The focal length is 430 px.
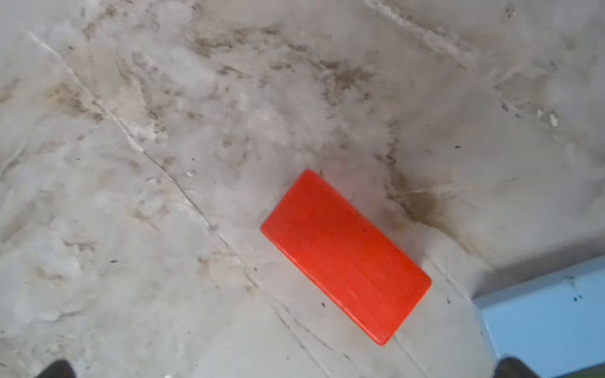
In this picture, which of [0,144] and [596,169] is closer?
[596,169]

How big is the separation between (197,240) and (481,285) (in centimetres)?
12.3

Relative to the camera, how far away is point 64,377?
0.299 feet

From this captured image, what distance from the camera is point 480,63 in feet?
0.604

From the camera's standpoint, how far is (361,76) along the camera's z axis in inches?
7.49

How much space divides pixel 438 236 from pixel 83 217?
16.4 cm

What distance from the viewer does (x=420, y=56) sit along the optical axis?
0.187 meters

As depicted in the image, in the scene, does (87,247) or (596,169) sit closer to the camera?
(596,169)

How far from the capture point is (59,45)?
20.9 centimetres

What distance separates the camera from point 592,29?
0.178 m

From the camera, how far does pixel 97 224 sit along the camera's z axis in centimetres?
20.6

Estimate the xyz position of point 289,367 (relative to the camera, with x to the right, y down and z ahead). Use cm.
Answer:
(-0.6, 7.0, 19.6)

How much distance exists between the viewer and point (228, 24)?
19.8 cm

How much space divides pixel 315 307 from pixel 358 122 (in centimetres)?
7.8

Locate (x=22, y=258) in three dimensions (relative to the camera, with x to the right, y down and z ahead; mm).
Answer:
(-136, 31, 211)

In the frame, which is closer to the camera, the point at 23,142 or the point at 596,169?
the point at 596,169

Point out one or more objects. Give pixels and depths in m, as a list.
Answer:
- light blue block (577,314): 0.168 m

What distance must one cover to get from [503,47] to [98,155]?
0.627 ft
